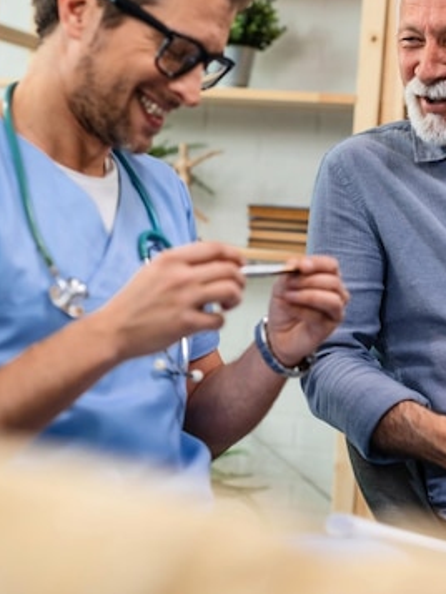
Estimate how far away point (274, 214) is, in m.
3.93
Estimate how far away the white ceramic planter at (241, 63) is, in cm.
399.2
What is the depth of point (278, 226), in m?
3.94
